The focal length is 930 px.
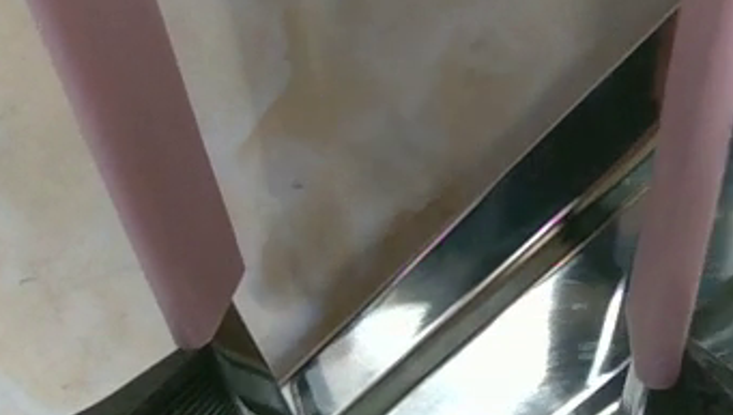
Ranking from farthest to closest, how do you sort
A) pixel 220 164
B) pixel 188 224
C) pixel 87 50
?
pixel 220 164 → pixel 188 224 → pixel 87 50

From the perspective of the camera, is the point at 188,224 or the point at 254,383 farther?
the point at 254,383

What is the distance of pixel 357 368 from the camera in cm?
16.0

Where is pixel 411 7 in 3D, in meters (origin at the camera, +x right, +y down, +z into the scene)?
(0.007, -0.029, 0.135)

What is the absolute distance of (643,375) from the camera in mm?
134

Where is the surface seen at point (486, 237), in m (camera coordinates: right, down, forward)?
(0.019, 0.005, 0.144)

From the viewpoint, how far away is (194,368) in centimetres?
12.6

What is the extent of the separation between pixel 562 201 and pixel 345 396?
54 millimetres

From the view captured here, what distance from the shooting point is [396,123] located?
5.64 inches

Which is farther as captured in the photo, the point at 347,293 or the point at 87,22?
the point at 347,293

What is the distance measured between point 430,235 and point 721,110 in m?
0.056

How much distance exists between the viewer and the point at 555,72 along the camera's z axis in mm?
134

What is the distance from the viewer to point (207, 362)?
0.427 feet

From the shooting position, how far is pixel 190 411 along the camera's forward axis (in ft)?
0.391

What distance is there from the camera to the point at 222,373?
0.137 meters

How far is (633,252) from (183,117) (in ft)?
0.229

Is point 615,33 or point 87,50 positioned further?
point 615,33

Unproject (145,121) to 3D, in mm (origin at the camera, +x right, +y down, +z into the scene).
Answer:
(-27, -11, 119)

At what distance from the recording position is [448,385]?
15.9 cm

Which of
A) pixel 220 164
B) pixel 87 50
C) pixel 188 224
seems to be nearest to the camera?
pixel 87 50

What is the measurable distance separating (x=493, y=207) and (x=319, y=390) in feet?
0.157

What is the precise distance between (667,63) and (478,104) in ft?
0.093
